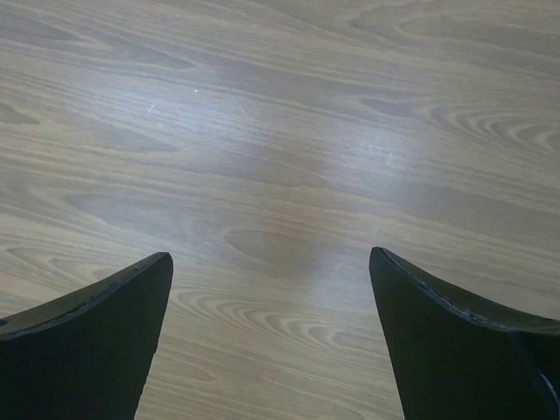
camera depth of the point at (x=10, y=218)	0.33 metres
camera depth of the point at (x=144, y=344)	0.12 metres
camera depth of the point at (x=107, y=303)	0.09 metres
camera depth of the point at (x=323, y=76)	0.29 metres
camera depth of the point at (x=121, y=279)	0.11 metres
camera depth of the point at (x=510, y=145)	0.28 metres
